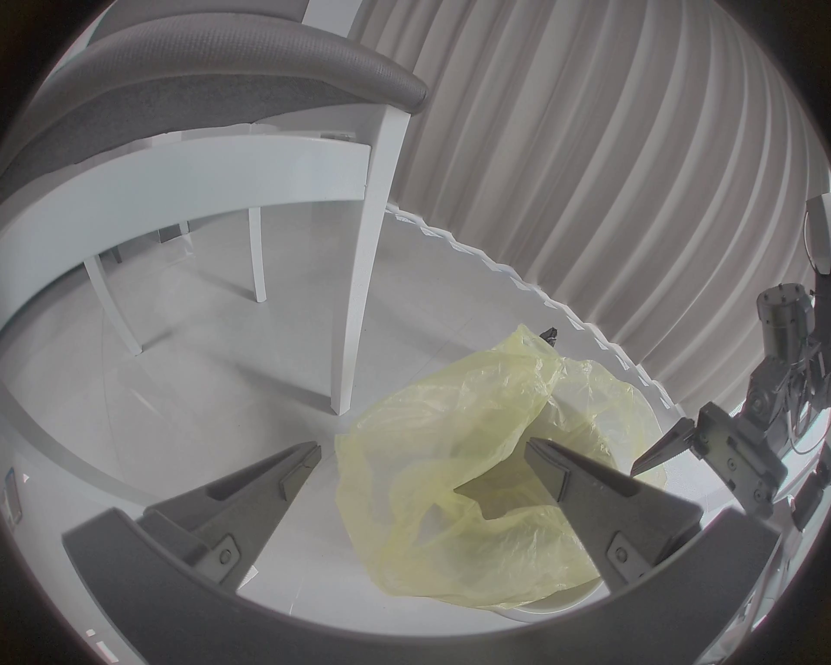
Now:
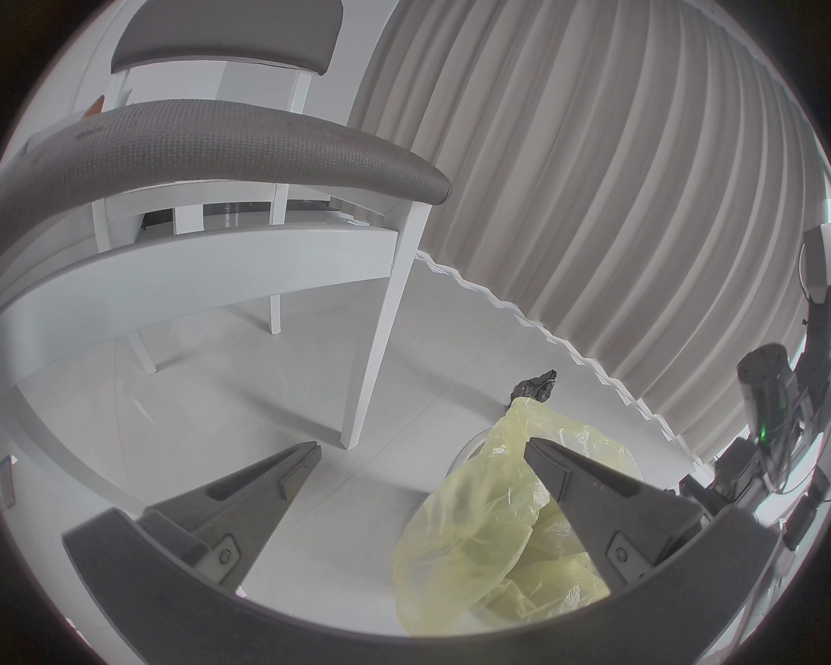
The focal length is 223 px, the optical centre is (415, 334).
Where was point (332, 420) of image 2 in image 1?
[321, 385]
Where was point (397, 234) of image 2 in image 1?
[370, 148]
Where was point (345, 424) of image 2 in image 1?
[333, 383]
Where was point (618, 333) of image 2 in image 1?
[618, 296]
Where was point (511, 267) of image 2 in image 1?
[507, 229]
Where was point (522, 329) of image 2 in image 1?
[519, 293]
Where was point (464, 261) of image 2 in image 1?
[457, 223]
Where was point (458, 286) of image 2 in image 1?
[452, 250]
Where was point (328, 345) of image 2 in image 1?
[317, 310]
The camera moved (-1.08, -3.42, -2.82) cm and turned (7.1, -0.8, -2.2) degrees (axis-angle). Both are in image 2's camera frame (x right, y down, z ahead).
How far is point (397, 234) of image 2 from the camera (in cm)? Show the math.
In image 1: (370, 148)
Lens distortion: too large to triangulate
Depth ≈ 17.4 cm
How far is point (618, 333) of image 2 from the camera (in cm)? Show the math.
In image 1: (618, 296)
Lens distortion: too large to triangulate
Depth ≈ 92.3 cm
